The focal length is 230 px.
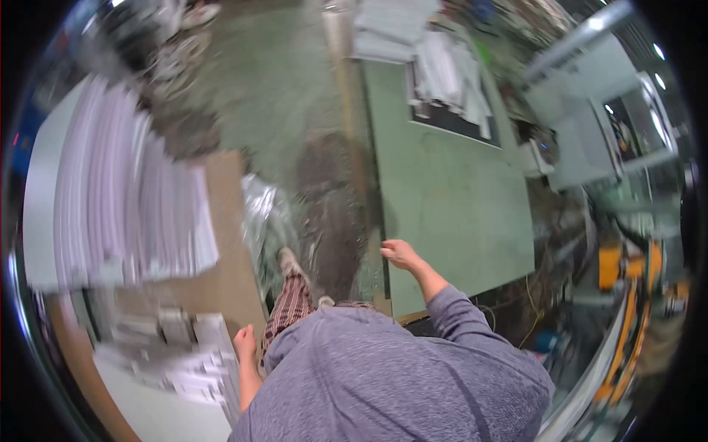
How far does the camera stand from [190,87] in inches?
37.48

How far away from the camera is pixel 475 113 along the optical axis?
1201 millimetres

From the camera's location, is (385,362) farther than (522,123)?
No

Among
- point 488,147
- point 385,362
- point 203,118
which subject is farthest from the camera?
point 488,147

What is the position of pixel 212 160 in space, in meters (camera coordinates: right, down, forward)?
(-0.677, -0.276, 0.923)

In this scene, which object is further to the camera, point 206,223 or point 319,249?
point 319,249

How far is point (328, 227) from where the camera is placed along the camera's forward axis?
3.862 feet

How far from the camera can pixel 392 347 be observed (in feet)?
0.712

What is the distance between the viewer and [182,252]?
67.9cm

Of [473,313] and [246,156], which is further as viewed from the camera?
[246,156]

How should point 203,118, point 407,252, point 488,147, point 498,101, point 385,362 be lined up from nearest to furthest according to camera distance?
point 385,362 < point 407,252 < point 203,118 < point 488,147 < point 498,101

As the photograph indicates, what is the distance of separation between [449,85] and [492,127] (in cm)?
42.9

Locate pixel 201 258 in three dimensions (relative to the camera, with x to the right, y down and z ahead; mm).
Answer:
(-632, 169, 789)

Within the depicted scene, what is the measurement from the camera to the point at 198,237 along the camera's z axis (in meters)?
0.788

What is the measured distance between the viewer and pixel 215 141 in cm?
101.9

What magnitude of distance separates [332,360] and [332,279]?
37.96 inches

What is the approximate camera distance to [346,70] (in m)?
1.189

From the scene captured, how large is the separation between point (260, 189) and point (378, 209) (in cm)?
60.6

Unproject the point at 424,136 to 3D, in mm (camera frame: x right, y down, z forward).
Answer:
(365, -413, 1071)

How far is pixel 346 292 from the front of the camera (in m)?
1.157

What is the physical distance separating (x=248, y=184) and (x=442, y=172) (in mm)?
935

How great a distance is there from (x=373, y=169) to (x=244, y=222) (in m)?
0.705

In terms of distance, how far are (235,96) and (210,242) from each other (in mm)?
865
